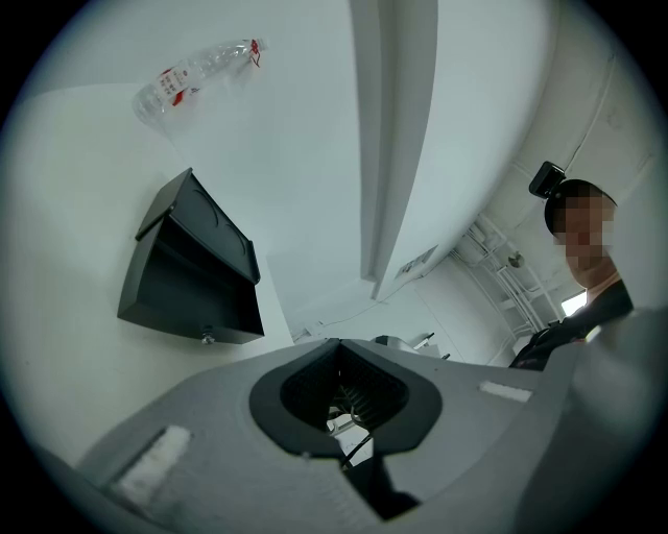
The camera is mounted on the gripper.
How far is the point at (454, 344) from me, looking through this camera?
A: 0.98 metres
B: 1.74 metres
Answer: B
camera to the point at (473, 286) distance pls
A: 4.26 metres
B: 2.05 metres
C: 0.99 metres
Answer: B
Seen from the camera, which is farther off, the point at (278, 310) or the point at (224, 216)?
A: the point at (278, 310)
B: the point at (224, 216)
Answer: A
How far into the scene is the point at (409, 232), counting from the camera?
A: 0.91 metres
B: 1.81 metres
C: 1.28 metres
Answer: A
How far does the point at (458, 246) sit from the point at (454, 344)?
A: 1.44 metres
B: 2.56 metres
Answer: A
